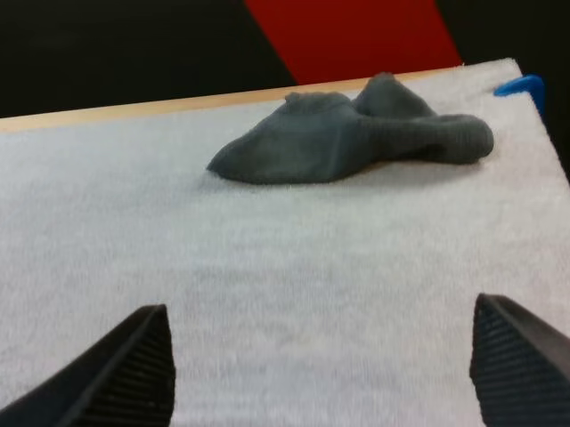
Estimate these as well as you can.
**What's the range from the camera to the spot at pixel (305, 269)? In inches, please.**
The z-distance from the camera to the spot at pixel (305, 269) is 18.0 inches.

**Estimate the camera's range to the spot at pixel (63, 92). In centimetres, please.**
Seen from the camera, the spot at pixel (63, 92) lies at a depth of 105.9 centimetres.

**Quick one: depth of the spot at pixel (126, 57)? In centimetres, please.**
The distance from the camera to the spot at pixel (126, 57) is 98.6 centimetres.

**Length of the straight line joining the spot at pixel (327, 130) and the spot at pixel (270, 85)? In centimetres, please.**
distance from the spot at pixel (327, 130) to the spot at pixel (270, 85) is roughly 45.4 centimetres

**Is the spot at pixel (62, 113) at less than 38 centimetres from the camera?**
no

